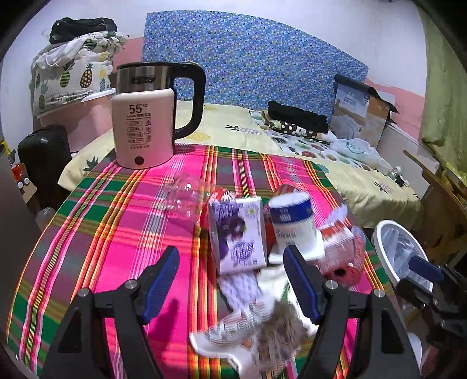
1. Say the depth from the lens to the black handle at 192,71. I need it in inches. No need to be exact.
11
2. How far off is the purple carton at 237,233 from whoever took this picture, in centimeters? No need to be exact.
17
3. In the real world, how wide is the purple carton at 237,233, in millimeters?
52
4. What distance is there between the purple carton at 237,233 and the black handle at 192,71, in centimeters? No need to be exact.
33
